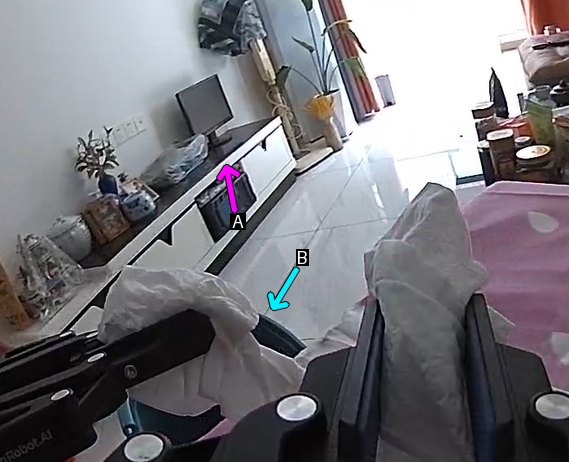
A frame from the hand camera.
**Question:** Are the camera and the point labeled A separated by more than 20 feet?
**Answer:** No

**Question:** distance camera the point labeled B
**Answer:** It's 6.5 feet away.

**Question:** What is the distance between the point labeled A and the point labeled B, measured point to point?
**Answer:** Estimated: 3.0 feet.

